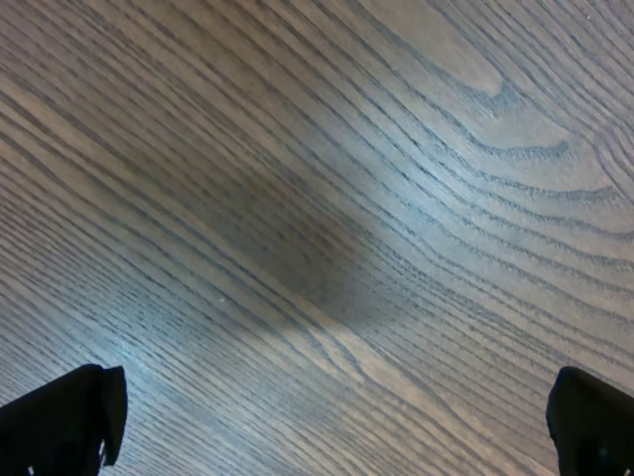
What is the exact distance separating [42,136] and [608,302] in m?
0.257

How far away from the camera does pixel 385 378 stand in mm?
201

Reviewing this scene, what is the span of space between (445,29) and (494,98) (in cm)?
3.4

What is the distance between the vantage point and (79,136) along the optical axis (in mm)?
170

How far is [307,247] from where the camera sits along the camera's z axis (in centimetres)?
18.5

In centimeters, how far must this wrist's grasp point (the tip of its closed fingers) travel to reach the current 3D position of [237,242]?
9.9

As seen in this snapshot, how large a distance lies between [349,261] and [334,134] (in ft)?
0.178

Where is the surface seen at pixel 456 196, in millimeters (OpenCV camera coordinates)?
(60, -18, 184)

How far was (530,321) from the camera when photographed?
0.199 metres

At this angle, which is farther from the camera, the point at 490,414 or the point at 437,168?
the point at 490,414

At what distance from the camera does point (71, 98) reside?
0.167 m

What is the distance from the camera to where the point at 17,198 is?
0.174m

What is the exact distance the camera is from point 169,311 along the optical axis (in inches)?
7.38

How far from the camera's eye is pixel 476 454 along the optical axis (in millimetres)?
212

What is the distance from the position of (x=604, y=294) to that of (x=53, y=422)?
219mm

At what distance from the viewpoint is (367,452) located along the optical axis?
209mm

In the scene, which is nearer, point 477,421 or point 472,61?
point 472,61

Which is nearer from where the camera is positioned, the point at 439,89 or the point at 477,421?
the point at 439,89

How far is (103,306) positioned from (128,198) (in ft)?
0.160

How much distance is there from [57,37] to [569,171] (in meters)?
0.215

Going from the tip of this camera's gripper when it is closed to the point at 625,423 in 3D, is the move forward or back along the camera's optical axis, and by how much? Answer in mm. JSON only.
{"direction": "back", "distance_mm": 27}

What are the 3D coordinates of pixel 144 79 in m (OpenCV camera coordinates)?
(-0.067, -0.062, 0.167)

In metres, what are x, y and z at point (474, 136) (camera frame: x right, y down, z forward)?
(0.066, -0.042, 0.179)

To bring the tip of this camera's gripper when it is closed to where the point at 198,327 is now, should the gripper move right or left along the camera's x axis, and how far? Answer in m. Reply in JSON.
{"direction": "left", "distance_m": 0.052}

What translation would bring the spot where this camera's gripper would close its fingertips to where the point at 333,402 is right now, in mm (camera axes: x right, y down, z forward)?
(8, 44, 106)
